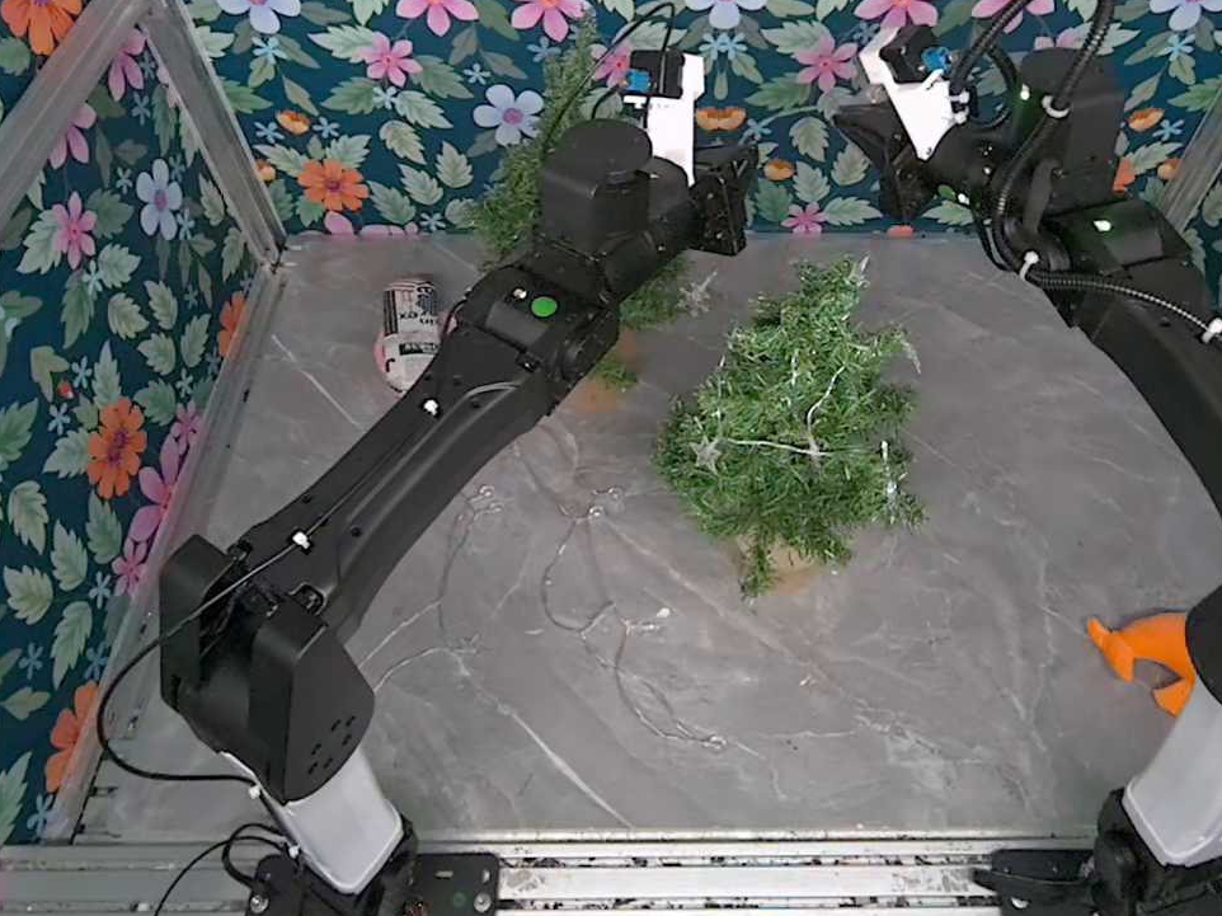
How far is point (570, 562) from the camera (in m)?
0.95
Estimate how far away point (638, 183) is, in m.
0.56
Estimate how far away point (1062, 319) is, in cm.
61.2
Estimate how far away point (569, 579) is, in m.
0.94
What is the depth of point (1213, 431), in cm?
51.5
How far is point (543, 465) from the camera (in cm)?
101.4
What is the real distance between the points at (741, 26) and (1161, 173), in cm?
59.0
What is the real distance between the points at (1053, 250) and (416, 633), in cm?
67.5
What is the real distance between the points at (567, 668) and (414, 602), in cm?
16.8
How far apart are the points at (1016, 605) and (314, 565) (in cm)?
71.5
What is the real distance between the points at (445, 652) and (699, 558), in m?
0.26
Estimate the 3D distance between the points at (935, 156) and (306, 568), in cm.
50.2
